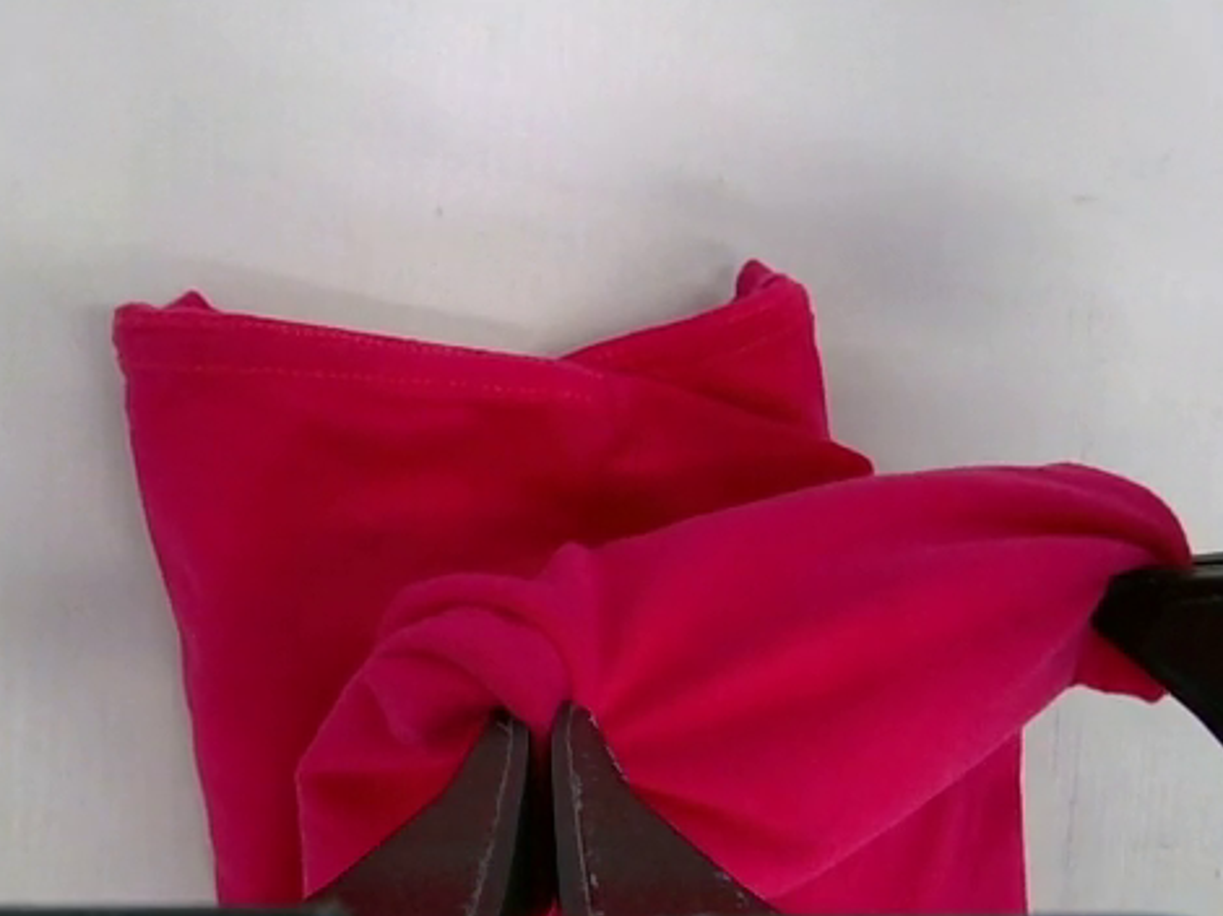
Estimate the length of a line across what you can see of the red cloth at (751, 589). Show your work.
Physical size ≈ 18.9 cm
Endpoints: (170, 589), (1102, 589)
Apparent size = 1102 − 170 = 932 px
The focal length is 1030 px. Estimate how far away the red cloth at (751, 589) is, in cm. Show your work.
Depth = focal length × physical size ÷ apparent size = 1030 × 18.9 ÷ 932 = 20.9 cm
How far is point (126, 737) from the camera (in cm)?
22.5
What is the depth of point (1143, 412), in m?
0.313
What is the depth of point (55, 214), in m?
0.221
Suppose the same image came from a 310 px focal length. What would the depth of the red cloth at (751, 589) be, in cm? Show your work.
Depth = focal length × physical size ÷ apparent size = 310 × 18.9 ÷ 932 = 6.3 cm
